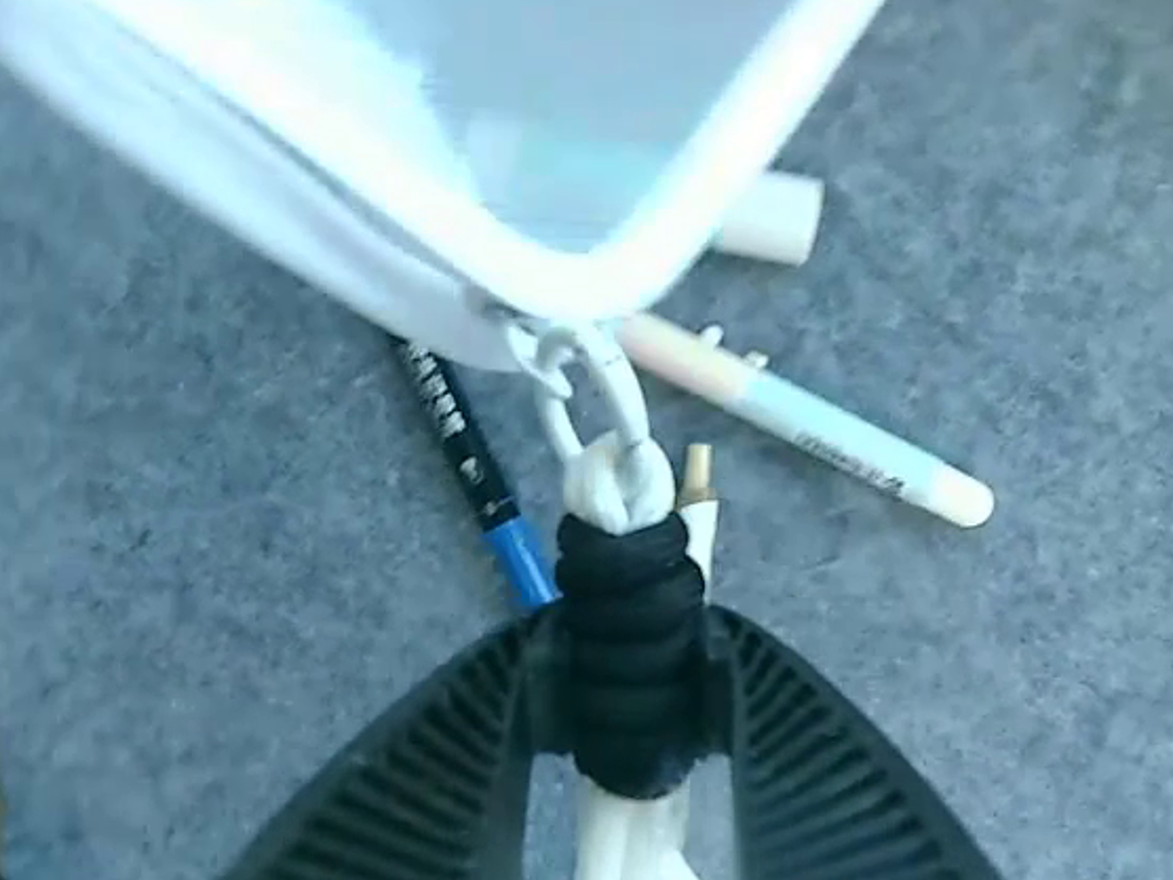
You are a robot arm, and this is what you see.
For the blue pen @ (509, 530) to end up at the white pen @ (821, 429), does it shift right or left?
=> right
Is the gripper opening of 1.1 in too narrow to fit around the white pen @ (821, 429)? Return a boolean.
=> false
